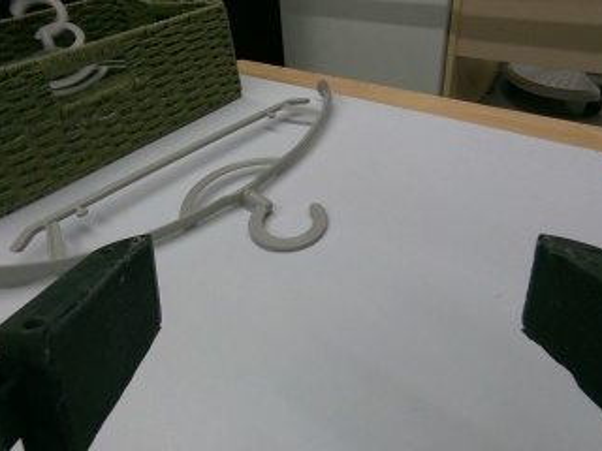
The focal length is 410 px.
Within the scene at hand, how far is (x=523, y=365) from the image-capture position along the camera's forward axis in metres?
0.225

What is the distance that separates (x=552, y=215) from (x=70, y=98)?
0.457m

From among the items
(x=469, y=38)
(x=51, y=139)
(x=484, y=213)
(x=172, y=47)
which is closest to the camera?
(x=484, y=213)

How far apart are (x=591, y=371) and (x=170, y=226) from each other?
0.309 m

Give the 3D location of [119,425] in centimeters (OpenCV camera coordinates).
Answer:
(-9.9, 11.0, 22.3)

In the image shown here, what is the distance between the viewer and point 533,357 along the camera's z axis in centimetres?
22.7

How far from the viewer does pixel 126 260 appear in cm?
7.8

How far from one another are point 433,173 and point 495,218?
7.6 centimetres

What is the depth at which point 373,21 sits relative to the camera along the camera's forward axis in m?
1.494

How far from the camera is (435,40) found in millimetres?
1406

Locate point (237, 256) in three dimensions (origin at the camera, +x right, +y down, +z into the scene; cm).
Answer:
(-4.9, 2.4, 31.8)

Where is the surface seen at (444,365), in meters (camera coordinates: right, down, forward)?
(0.082, 0.079, 0.230)

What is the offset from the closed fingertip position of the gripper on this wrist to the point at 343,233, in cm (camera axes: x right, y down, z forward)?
(2.4, 0.0, 21.3)

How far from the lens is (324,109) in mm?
474

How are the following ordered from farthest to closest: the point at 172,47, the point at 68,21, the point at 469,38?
the point at 469,38
the point at 68,21
the point at 172,47

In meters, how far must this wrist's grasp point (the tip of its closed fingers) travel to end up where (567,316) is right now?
0.055

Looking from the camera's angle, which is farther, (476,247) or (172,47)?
(172,47)

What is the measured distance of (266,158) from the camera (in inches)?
16.03

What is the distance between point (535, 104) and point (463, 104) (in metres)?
1.476

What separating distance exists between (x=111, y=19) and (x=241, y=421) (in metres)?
0.654

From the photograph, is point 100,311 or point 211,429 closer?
point 100,311

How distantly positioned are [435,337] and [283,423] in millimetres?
102

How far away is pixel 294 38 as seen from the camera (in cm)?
172.8

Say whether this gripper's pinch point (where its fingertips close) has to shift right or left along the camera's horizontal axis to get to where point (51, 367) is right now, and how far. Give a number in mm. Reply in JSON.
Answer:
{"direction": "left", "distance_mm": 45}

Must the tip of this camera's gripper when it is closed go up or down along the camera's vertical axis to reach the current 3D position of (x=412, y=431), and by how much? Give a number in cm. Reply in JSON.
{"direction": "down", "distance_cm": 9.7}

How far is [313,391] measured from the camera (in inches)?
8.94

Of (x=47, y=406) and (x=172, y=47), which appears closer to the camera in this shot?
(x=47, y=406)
